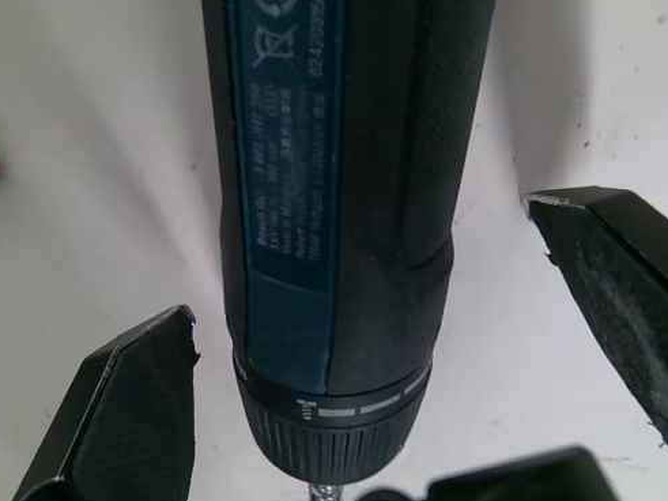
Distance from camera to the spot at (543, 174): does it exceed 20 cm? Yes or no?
No

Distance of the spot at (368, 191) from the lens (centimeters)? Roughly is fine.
Around 7 cm

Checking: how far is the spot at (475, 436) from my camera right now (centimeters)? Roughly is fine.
Around 14 cm

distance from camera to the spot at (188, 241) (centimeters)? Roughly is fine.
Around 12 cm

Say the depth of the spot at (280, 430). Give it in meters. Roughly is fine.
Around 0.10 m

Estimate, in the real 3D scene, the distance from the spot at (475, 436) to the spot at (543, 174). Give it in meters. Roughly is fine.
Around 0.07 m

